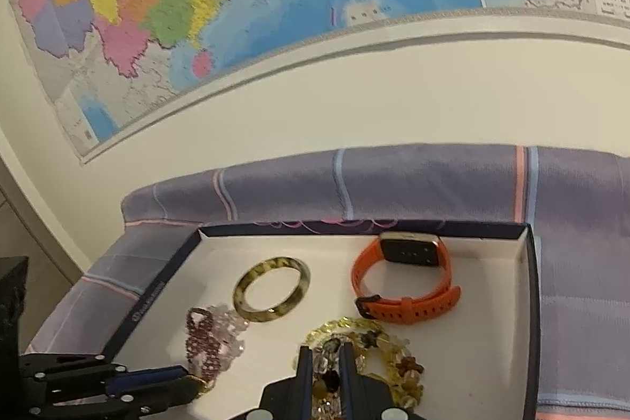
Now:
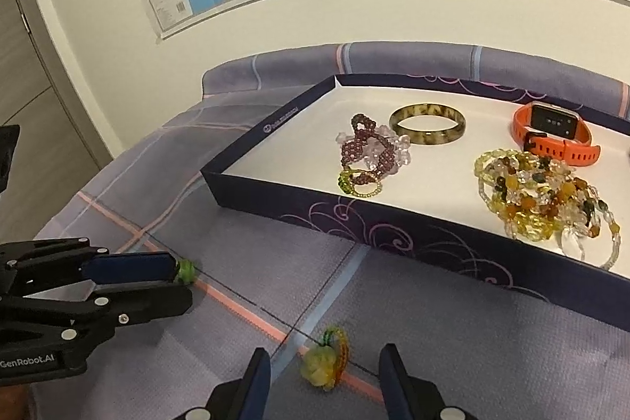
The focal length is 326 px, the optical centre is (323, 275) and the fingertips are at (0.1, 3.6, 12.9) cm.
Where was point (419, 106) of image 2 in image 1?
[267, 262]
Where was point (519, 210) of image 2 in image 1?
out of view
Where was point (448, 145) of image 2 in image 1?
[285, 317]
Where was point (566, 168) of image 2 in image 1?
[401, 337]
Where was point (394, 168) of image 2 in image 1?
[223, 366]
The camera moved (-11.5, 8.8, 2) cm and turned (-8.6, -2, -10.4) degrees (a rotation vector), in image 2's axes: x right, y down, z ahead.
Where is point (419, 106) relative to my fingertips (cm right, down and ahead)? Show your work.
Same point in image 1: (267, 262)
Lens distortion: too large to triangulate
Depth ≈ 24.7 cm
Right of the camera ≈ 8.4 cm
Down from the camera ≈ -14.7 cm
From the fingertips = (right, down, depth) − fingertips = (8.4, -14.7, 24.7) − (0.1, 3.6, 12.9) = (8.3, -18.3, 11.8) cm
Is that point where the fingertips would close? no
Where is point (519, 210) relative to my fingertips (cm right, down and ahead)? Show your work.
Same point in image 1: out of view, so can't triangulate
Depth ≈ 14.9 cm
Right of the camera ≈ 10.5 cm
Down from the camera ≈ -3.5 cm
From the fingertips = (right, down, depth) − fingertips = (10.5, -3.5, 14.9) − (0.1, 3.6, 12.9) = (10.4, -7.1, 2.0) cm
Is that point where the fingertips would close? no
